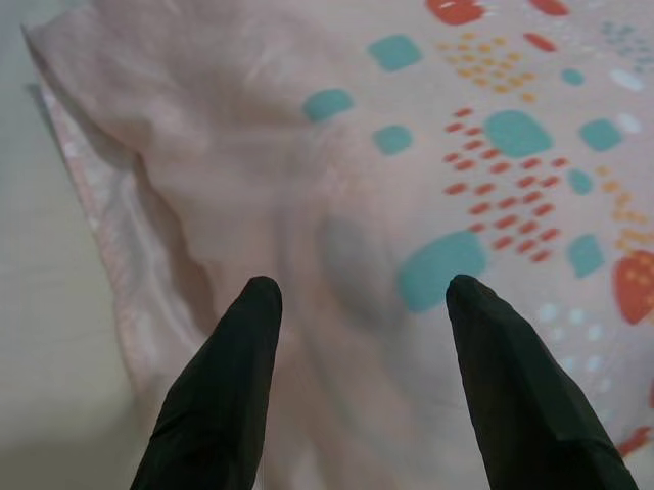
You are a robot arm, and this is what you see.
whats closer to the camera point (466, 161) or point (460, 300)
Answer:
point (460, 300)
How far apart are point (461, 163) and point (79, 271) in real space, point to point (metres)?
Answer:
0.234
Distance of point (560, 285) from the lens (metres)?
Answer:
0.156
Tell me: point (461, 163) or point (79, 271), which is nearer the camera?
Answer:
point (461, 163)
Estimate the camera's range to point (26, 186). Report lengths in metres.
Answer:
0.282
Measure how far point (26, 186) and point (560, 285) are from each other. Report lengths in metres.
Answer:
0.325
